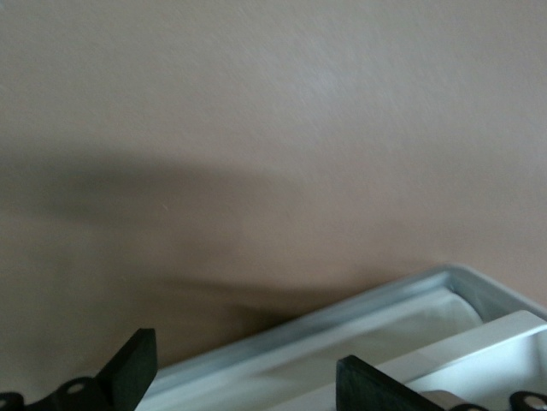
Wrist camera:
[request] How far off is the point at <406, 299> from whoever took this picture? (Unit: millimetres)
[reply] Roughly 200 millimetres
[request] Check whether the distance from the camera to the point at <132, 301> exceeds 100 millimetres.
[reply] Yes
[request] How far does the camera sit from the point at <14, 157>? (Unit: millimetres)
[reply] Roughly 171 millimetres
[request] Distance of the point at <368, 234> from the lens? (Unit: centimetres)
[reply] Roughly 20.5 centimetres
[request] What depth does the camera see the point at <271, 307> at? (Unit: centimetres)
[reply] Roughly 20.9 centimetres
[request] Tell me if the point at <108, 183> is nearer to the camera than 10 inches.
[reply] Yes
